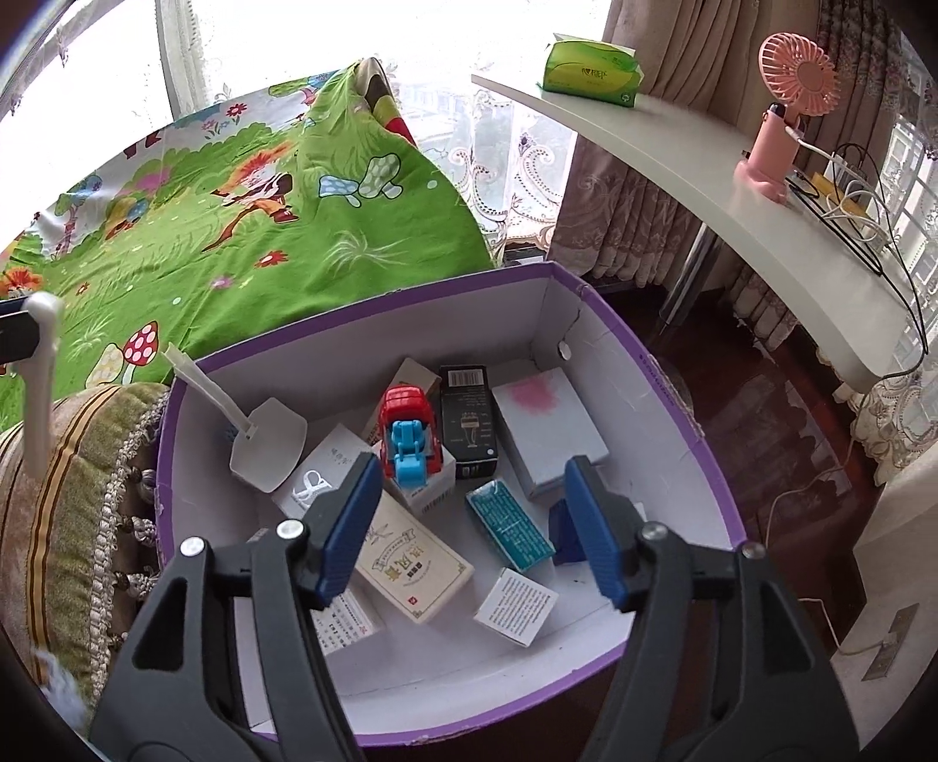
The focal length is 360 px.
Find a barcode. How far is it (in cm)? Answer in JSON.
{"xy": [457, 377], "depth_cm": 28.8}
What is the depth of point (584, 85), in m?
0.354
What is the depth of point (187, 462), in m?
0.178
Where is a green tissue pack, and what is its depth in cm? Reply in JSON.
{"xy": [594, 70], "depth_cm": 33.5}
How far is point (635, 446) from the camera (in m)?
0.236
